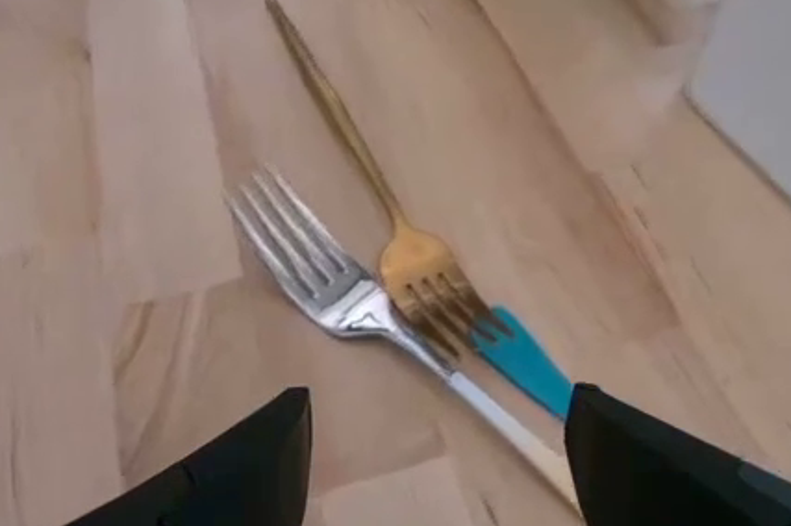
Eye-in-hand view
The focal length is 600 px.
> How far do I shift left or right to line up with the gold fork seen at (x=358, y=154), in mm?
23 mm left.
> Camera view: the silver fork seen at (x=310, y=267) left or right of the gripper?
Left.
> What advance is still needed to bring the fingertips level with the silver fork seen at (x=310, y=267), in mm?
About 104 mm.
